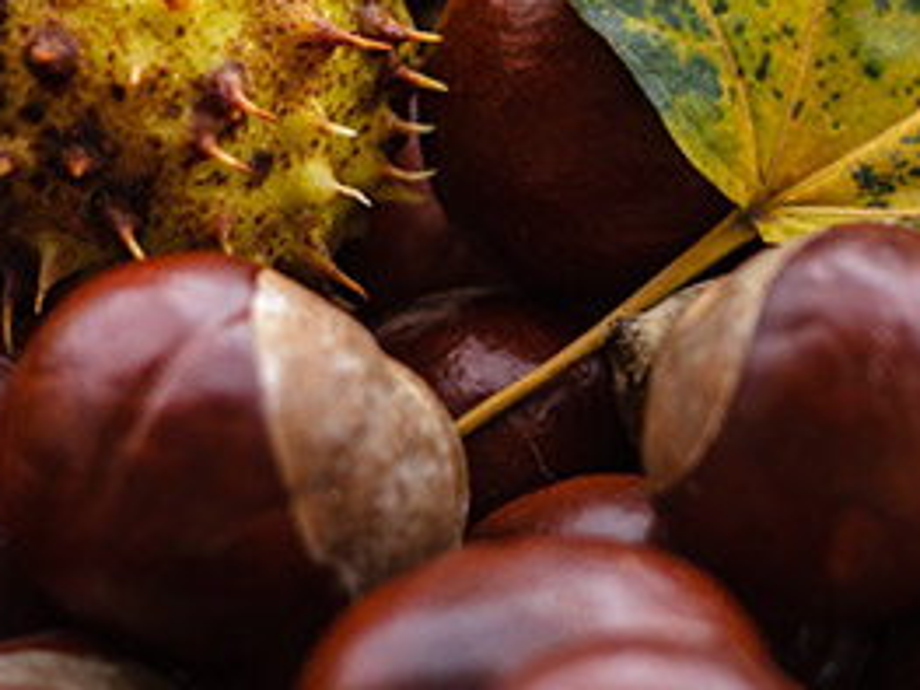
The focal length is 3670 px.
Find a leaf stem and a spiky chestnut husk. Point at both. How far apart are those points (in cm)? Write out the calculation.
Leaf stem: pixel (603, 330), depth ≈ 26.1 cm
Spiky chestnut husk: pixel (124, 12), depth ≈ 24.7 cm
Gap in the image plane ≈ 3.9 cm
Depth gap = 26.1 - 24.7 = 1.4 cm
Total distance = √(gap in the image plane² + depth gap²) = √(3.9² + 1.4²) = 4.1 cm
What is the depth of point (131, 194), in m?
0.250
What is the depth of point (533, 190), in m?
0.265
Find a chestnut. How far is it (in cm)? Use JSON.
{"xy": [218, 460], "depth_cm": 23.0}
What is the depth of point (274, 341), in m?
0.234
